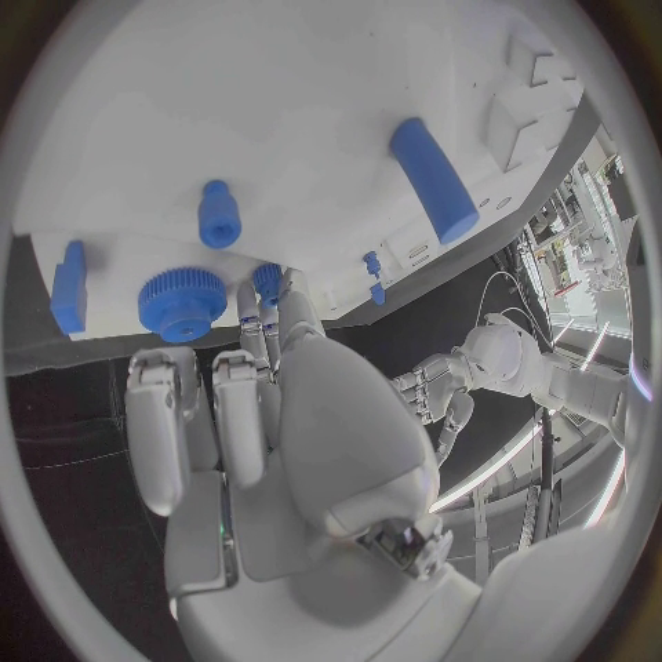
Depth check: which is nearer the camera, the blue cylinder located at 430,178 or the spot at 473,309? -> The blue cylinder located at 430,178
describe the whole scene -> A white and grey robot hand is in the foreground, with its fingers around a small blue ribbed part at a white surface. Several other blue parts sit on the surface, including a large gear and a plain cylinder. Another robot hand and arm is visible on the right, with a dark floor and bright strip lights behind it.
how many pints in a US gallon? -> 8 pints
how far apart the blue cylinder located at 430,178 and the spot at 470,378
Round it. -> 12 inches
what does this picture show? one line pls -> A fisheye wrist view of a robot hand at a white surface with assorted blue parts on it, with a second robot hand off to the right.
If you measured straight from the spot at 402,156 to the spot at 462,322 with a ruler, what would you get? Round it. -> 36 inches
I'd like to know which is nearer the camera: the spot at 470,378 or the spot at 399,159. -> The spot at 399,159
